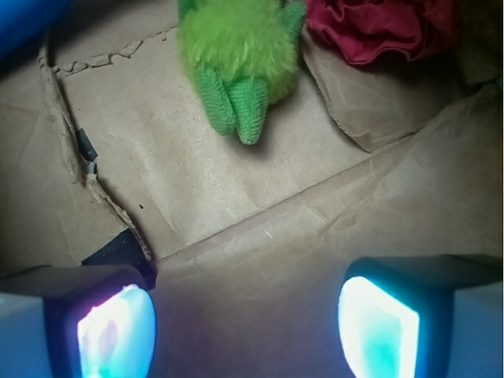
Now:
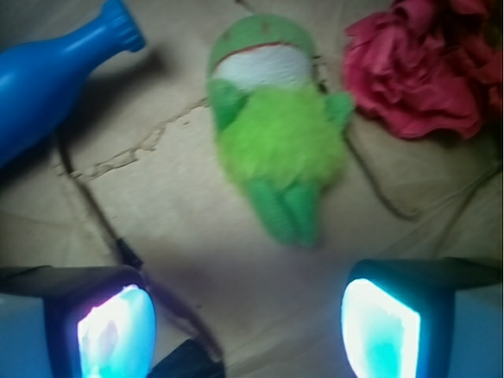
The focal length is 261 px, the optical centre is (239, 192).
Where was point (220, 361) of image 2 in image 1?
[153, 263]
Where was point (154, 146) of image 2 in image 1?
[131, 54]
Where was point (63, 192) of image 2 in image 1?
[41, 84]
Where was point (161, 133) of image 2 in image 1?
[140, 45]
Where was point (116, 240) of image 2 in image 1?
[76, 130]
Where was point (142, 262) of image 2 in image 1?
[95, 154]
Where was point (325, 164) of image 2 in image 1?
[271, 57]
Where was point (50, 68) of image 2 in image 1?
out of view
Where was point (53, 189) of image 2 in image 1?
[33, 81]
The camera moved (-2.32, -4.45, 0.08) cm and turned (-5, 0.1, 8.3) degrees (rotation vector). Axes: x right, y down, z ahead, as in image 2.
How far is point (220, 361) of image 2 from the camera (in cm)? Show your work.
Match in image 1: (153, 263)
Lens distortion: too large to triangulate
Depth ≈ 10.3 cm
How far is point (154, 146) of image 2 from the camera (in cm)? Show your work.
Match in image 1: (131, 54)
Lens distortion: too large to triangulate
Depth ≈ 10.5 cm
